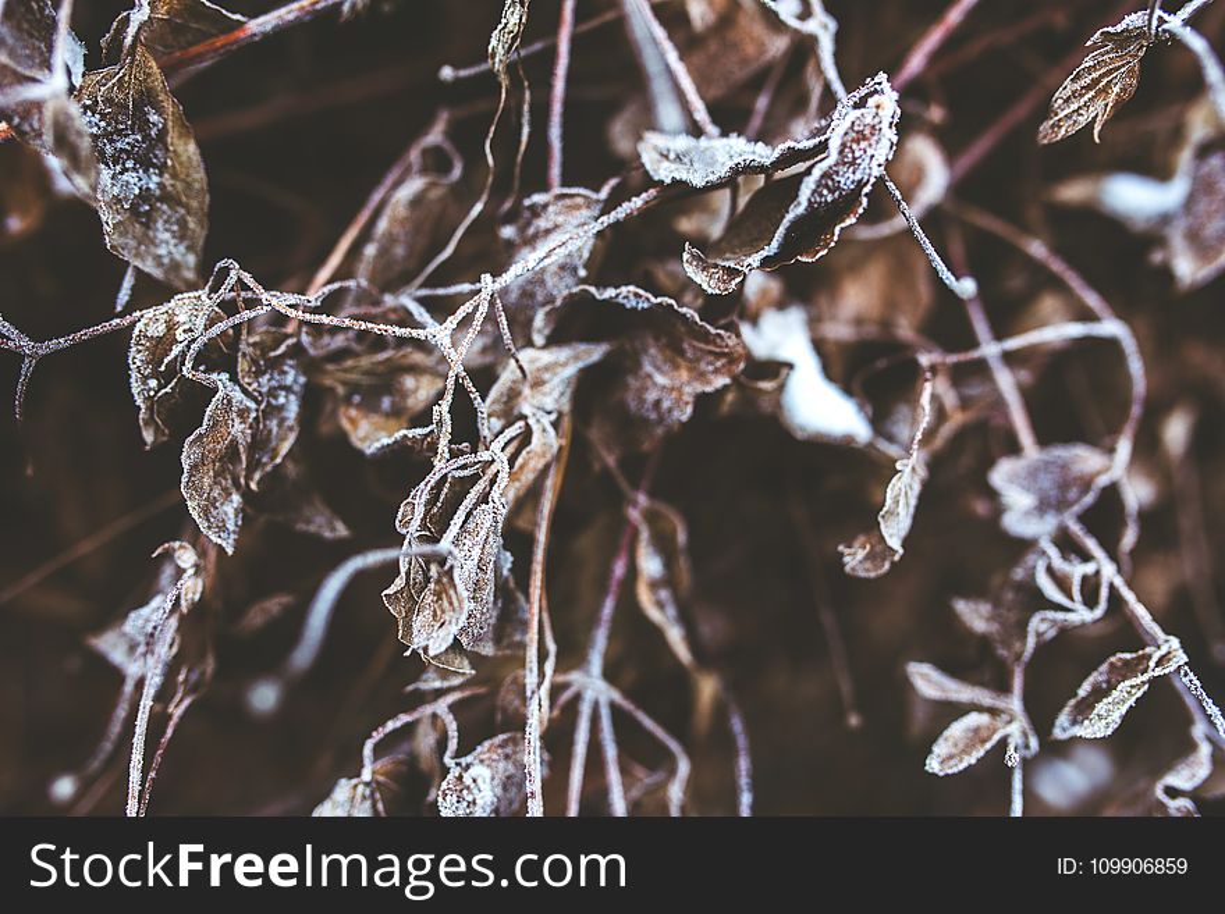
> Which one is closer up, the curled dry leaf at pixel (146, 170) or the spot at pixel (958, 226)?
The curled dry leaf at pixel (146, 170).
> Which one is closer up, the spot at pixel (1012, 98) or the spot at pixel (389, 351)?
The spot at pixel (389, 351).
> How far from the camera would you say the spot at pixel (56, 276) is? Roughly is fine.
Roughly 325 mm.
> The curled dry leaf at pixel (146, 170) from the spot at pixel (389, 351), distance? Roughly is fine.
Roughly 57 mm.
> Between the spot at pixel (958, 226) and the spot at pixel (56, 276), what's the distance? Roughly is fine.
Roughly 214 mm.
